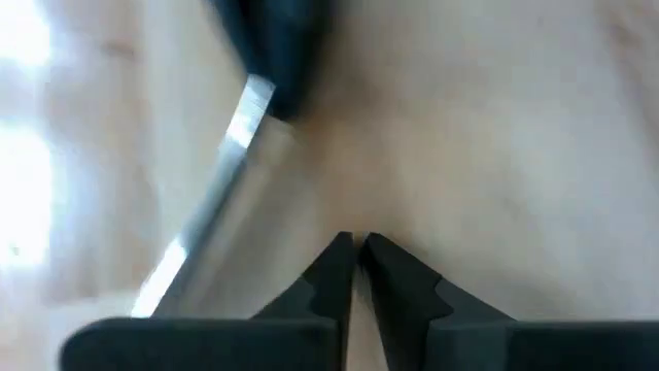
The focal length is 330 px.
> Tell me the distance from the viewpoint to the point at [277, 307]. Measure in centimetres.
around 6 centimetres
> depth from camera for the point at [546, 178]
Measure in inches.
around 4 inches
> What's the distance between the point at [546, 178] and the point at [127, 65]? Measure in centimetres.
around 15 centimetres
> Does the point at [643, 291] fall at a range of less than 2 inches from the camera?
no
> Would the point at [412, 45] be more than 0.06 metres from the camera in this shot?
yes
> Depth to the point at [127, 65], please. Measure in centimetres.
around 13 centimetres
